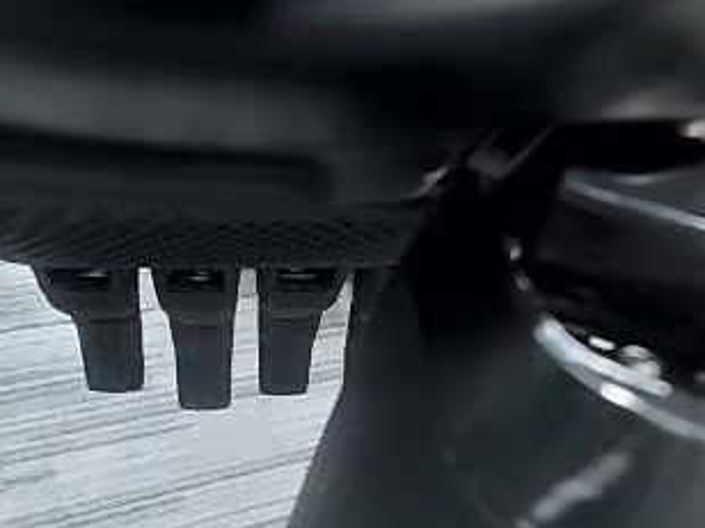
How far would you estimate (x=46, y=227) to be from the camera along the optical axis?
0.078 meters

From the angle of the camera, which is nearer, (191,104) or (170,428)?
(191,104)

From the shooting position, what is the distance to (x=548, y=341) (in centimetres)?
5.9

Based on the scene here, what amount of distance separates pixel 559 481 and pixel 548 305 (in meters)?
0.016

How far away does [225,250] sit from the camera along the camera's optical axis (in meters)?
0.088

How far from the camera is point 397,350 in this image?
0.227 ft

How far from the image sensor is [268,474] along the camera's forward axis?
22.43 inches

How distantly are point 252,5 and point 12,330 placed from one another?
0.559 metres

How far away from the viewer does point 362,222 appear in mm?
82

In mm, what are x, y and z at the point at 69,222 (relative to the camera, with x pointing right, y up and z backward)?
(-32, 5, -76)

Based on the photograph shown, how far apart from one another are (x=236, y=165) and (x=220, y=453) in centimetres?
53.6

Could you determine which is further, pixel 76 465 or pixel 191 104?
pixel 76 465

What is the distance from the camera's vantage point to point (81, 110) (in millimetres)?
54

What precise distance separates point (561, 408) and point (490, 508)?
11 mm

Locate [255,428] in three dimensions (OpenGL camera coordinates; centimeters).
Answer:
(-8.3, -14.1, -57.5)

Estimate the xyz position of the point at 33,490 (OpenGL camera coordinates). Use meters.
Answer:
(-0.253, -0.179, -0.510)

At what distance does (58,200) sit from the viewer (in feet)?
0.224

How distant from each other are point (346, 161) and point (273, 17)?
0.049 feet

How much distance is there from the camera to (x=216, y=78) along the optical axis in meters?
0.054
